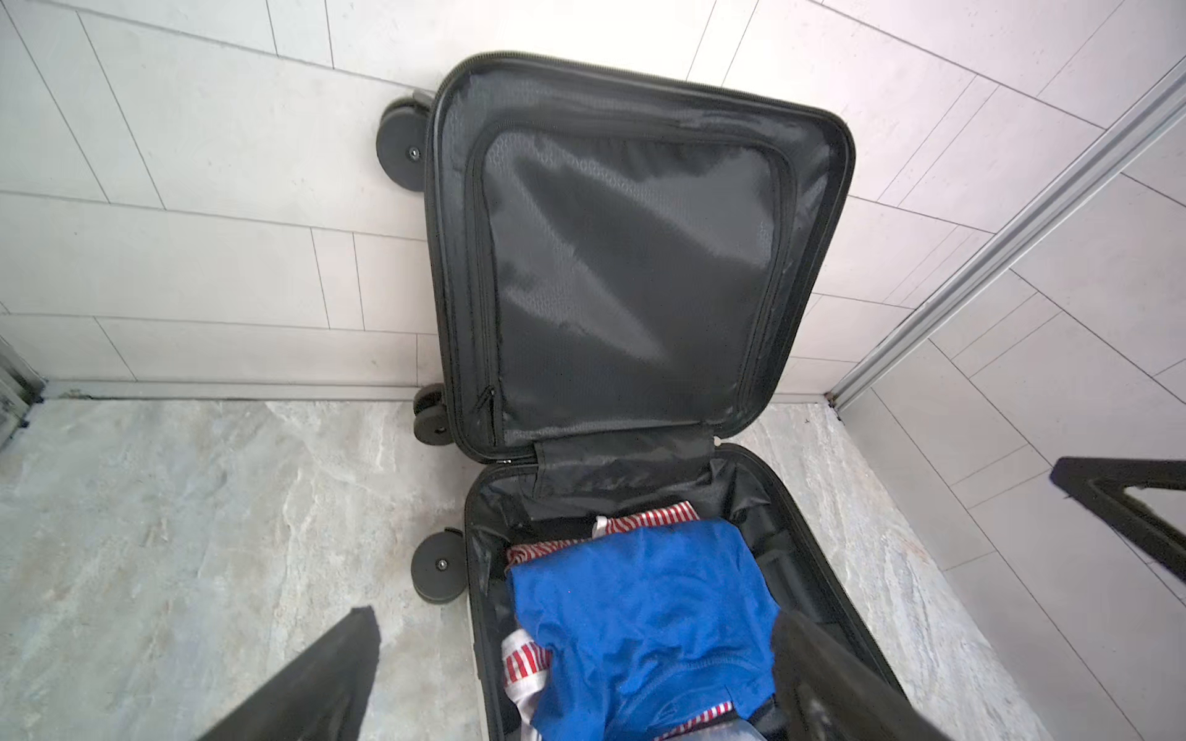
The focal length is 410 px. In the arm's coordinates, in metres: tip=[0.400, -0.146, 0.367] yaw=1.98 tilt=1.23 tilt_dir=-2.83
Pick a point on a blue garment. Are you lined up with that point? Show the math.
Blue garment: pixel (641, 617)
Where the gripper would land if lowered vertically: below the image
Gap right in the image ≈ 0.153 m
Gap up in the image ≈ 0.099 m
Image right, in the arm's axes = (cos(yaw), sin(yaw)) = (cos(1.98), sin(1.98)) = (-0.398, 0.917)
Image up, in the arm's axes = (-sin(yaw), cos(yaw)) = (-0.917, -0.398)
Move = gap right × image right + gap up × image up = 0.153 × (-0.398, 0.917) + 0.099 × (-0.917, -0.398) = (-0.152, 0.101) m
Target = tip + move = (0.400, -0.146) + (-0.152, 0.101) = (0.248, -0.045) m
Length of the move = √((-0.152)² + 0.101²) = 0.182 m
Lined up (within 0.02 m)? 0.182 ≥ 0.02, so no
